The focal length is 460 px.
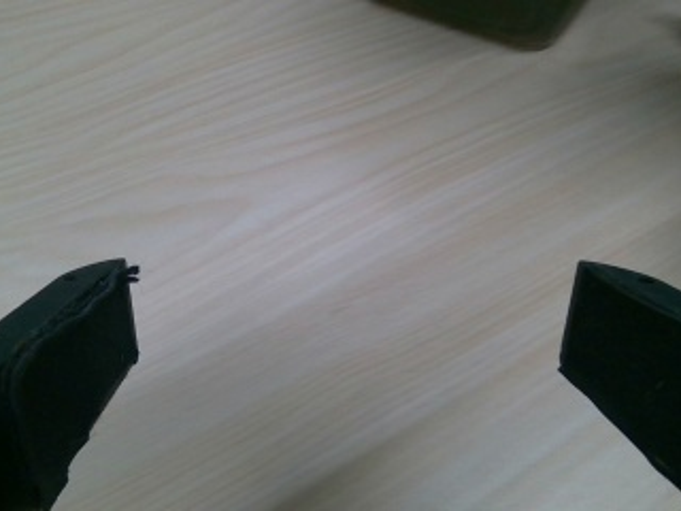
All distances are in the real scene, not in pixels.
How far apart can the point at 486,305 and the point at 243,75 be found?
0.518 feet

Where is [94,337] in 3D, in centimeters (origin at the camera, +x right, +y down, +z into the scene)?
(-4.0, 1.3, 7.2)

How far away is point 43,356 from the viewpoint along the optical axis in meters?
0.06

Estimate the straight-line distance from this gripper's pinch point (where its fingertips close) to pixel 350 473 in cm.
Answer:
6.8

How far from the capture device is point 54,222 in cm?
17.1

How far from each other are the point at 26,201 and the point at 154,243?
57 millimetres

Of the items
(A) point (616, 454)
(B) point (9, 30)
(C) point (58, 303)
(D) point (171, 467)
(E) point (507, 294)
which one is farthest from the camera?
(B) point (9, 30)

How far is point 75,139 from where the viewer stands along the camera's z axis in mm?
193

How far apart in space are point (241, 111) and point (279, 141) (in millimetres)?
26

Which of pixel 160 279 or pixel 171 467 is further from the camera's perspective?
pixel 160 279

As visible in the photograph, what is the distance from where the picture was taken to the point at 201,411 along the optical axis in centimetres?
14.5

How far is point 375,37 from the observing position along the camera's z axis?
25.5 centimetres

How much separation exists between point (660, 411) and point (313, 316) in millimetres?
110

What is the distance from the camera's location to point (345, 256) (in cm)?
18.1

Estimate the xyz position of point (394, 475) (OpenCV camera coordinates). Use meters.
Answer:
(0.017, 0.068, 0.144)

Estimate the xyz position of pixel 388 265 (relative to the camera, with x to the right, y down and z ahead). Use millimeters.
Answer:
(18, 4, 182)

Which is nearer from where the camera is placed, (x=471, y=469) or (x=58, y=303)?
(x=58, y=303)

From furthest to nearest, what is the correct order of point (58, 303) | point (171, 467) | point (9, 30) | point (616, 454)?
point (9, 30), point (616, 454), point (171, 467), point (58, 303)

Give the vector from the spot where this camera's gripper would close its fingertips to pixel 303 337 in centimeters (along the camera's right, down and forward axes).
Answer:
(-1.5, 2.2, 4.9)

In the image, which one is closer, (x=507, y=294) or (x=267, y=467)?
(x=267, y=467)

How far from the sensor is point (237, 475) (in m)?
0.14

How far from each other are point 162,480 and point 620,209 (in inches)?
8.36

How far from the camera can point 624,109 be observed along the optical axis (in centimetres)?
24.7

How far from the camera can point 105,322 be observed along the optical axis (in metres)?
0.07

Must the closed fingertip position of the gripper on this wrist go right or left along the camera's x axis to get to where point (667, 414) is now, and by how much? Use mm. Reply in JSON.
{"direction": "right", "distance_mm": 47}

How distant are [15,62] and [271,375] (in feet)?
0.66

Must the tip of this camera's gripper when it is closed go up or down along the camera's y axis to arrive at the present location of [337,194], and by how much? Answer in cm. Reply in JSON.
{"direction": "up", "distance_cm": 3.2}
